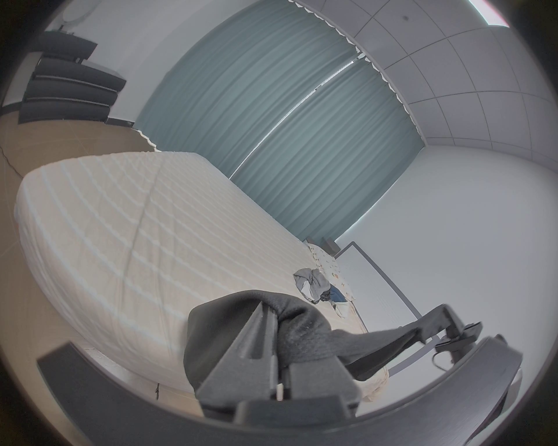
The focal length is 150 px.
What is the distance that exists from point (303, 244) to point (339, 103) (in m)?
1.804

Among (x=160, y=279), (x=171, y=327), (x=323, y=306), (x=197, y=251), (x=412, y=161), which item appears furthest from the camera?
(x=412, y=161)

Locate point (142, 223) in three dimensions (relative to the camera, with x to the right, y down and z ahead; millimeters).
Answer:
(-411, 1, 357)

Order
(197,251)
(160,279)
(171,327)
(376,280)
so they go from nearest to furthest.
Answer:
(171,327) < (160,279) < (197,251) < (376,280)

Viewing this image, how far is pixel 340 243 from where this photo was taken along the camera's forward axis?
205.9 centimetres

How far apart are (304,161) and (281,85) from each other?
3.146 feet

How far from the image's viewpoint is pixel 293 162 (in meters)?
1.740

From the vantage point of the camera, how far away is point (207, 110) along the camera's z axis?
1.427 metres

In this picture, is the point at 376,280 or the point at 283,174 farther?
the point at 283,174

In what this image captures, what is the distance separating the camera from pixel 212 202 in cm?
81.4

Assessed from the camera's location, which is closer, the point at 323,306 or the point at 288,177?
the point at 323,306

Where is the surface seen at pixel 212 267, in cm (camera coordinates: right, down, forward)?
(-22.7, 15.4, 47.8)

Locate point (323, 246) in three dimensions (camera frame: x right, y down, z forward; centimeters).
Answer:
(65.6, 35.7, 215.3)

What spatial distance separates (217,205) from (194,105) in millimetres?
1563

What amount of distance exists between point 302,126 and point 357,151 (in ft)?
2.576

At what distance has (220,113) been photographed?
1461 millimetres

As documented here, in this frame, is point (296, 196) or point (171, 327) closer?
point (171, 327)

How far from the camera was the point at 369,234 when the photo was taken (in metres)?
1.733

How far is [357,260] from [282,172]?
1372mm

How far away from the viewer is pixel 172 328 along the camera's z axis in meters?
0.241

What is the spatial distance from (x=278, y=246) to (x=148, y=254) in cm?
87.1

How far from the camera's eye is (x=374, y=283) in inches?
49.14

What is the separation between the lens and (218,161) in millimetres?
1665
